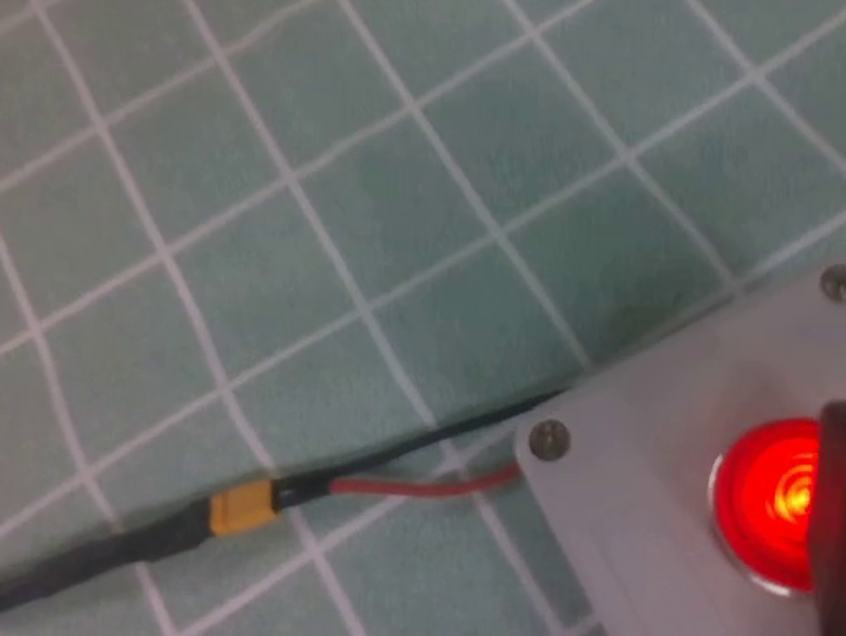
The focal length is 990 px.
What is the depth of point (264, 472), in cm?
25.3
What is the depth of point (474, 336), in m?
0.256
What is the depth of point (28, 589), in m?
0.252
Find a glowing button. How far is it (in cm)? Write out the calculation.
Pixel: (774, 500)
Endpoints: (763, 425), (763, 584)
Span in the image = 584 − 425 = 159 px
Real span ≈ 2.5 cm
Distance from the camera = focal length × real span / span in the image = 990 × 2.5 / 159 = 15.6 cm
